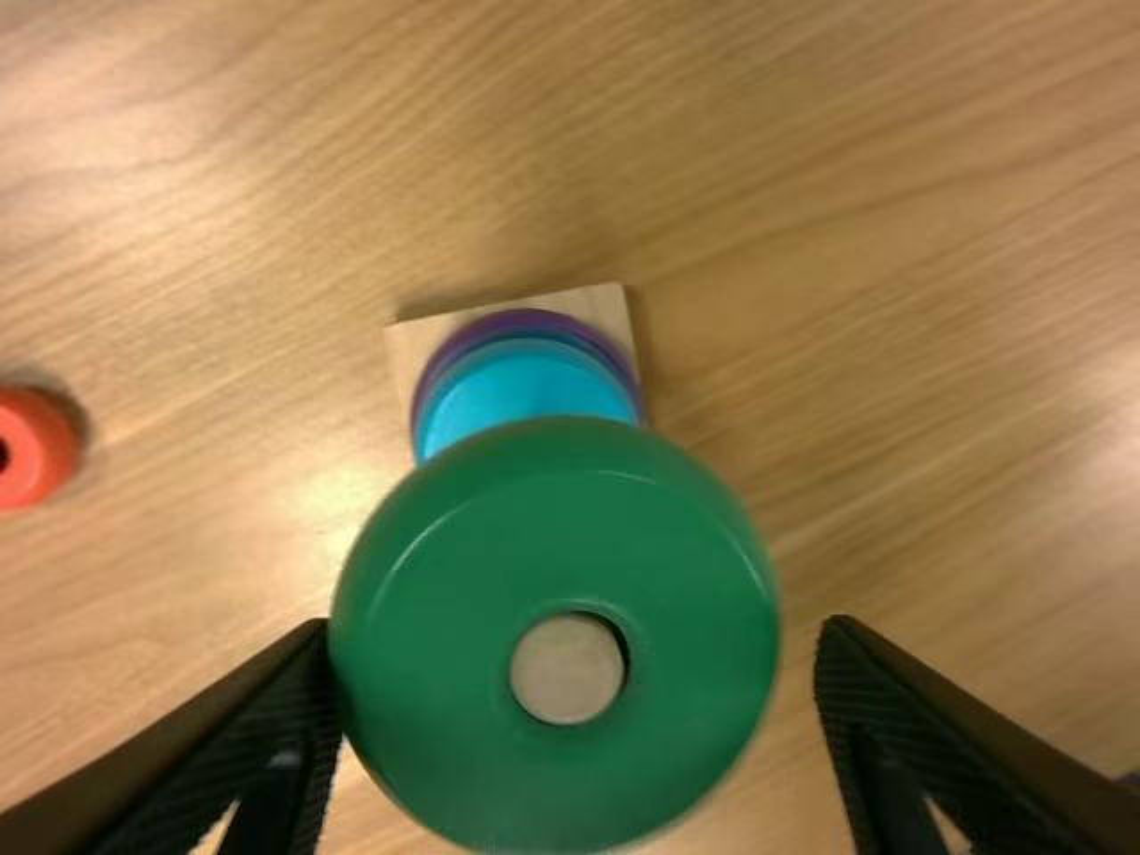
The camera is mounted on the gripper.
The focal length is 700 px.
Range to the peg in inches? Roughly is fine. Reply in plain English.

3 inches.

